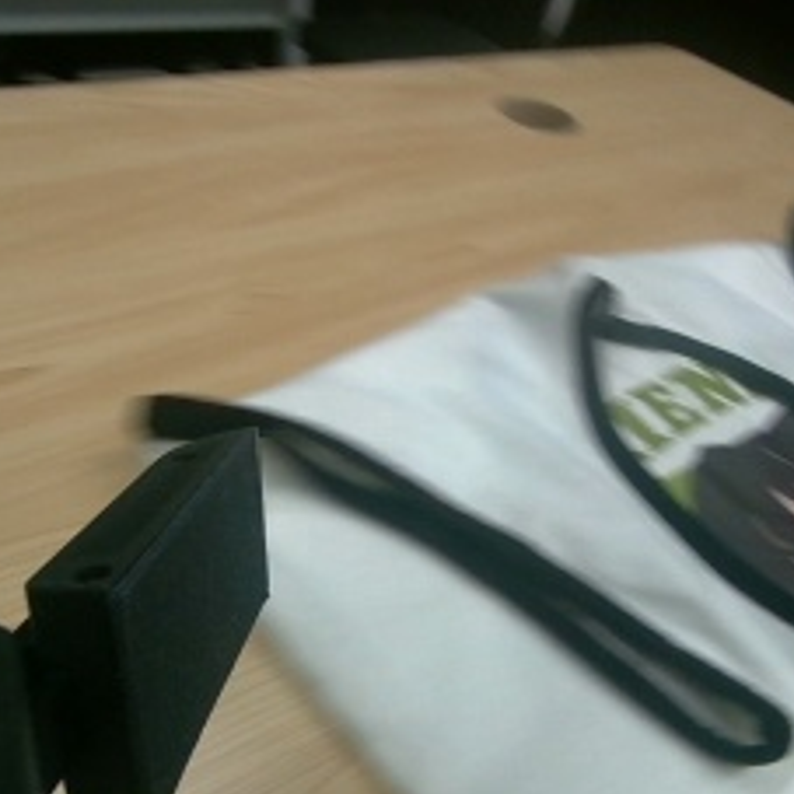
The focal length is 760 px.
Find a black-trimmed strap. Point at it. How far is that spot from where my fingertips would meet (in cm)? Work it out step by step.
Where the fingertips would meet: pixel (526, 467), depth: about 11.4 cm
Black-trimmed strap: pixel (680, 687), depth: about 18.4 cm
Ahead = object depth - fingertip depth = 18.4 - 11.4 = 7.0 cm
Right of the fingertips: about 4.3 cm
Down from the fingertips: about 5.8 cm
Distance = sqrt(ahead^2 + right^2 + down^2) = sqrt(7.0^2 + 4.3^2 + 5.8^2) = 10.1 cm
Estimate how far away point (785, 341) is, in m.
0.314
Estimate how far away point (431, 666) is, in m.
0.175
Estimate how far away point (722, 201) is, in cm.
41.7
